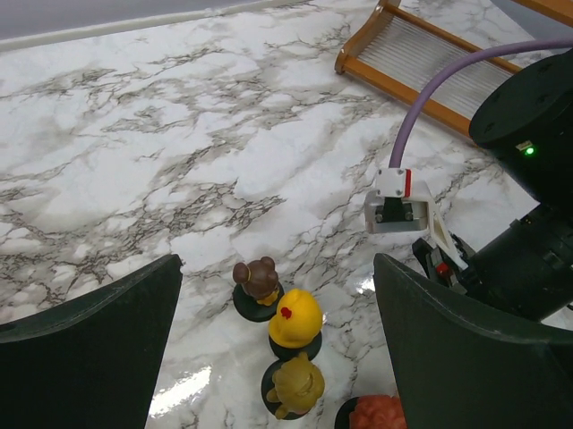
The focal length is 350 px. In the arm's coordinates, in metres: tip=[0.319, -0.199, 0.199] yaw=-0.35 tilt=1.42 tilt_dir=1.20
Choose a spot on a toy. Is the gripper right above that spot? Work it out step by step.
Toy: at (295, 325)
Going straight down, the gripper lands at: (256, 348)
Error right in the image ≈ 0.027 m
Error up in the image ≈ 0.006 m
Image right, in the arm's axes = (cos(yaw), sin(yaw)) = (cos(-0.35), sin(-0.35)) = (0.939, -0.343)
Image up, in the arm's axes = (-sin(yaw), cos(yaw)) = (0.343, 0.939)
Move = error right * image right + error up * image up = 0.027 * (0.939, -0.343) + 0.006 * (0.343, 0.939) = (0.027, -0.004) m
Goal = tip + move = (0.319, -0.199) + (0.027, -0.004) = (0.346, -0.203) m
Length of the move = sqrt(0.027^2 + (-0.004)^2) = 0.027 m
Lined up (within 0.02 m)? 0.027 >= 0.02, so no
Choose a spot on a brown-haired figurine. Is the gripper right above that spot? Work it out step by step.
Brown-haired figurine: at (257, 292)
Going straight down, the gripper lands at: (256, 348)
Error right in the image ≈ -0.003 m
Error up in the image ≈ 0.033 m
Image right, in the arm's axes = (cos(yaw), sin(yaw)) = (cos(-0.35), sin(-0.35)) = (0.939, -0.343)
Image up, in the arm's axes = (-sin(yaw), cos(yaw)) = (0.343, 0.939)
Move = error right * image right + error up * image up = -0.003 * (0.939, -0.343) + 0.033 * (0.343, 0.939) = (0.009, 0.032) m
Goal = tip + move = (0.319, -0.199) + (0.009, 0.032) = (0.328, -0.167) m
Length of the move = sqrt(0.009^2 + 0.032^2) = 0.033 m
Lined up (within 0.02 m)? 0.033 >= 0.02, so no
